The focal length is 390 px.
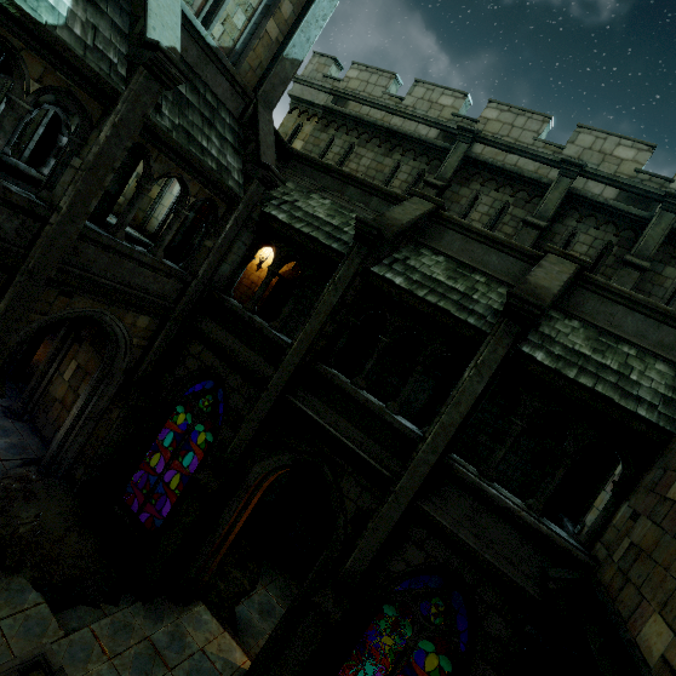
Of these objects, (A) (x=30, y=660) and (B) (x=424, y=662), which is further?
(B) (x=424, y=662)

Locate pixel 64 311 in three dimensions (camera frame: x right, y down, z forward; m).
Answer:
(-5.45, -0.51, 8.11)

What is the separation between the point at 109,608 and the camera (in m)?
8.01

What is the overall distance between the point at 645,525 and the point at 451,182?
11272 millimetres

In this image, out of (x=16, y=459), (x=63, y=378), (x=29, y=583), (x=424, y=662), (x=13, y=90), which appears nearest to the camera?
(x=13, y=90)

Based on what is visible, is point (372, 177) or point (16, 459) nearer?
point (16, 459)

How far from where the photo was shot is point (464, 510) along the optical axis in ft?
22.1

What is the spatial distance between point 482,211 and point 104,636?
14275 mm

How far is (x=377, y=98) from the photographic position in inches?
583

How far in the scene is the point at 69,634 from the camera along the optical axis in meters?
7.22

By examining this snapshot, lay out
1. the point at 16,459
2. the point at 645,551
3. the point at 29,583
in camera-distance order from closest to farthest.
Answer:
the point at 645,551 < the point at 29,583 < the point at 16,459

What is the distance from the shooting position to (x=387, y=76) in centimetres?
1484

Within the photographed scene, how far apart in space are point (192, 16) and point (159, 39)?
6.44ft

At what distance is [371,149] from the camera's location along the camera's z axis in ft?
48.3

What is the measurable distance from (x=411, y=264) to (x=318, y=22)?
699 centimetres

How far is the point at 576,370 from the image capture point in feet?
22.1

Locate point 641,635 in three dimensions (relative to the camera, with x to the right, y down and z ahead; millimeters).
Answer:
(3130, 3061, 3738)

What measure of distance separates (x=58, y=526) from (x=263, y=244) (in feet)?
26.3

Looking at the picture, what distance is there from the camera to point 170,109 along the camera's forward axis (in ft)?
25.6

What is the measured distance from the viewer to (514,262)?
28.4 feet

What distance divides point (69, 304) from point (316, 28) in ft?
29.9

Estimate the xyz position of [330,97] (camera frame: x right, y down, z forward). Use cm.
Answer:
(-25, -955, 1575)

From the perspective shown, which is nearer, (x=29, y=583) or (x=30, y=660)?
(x=30, y=660)
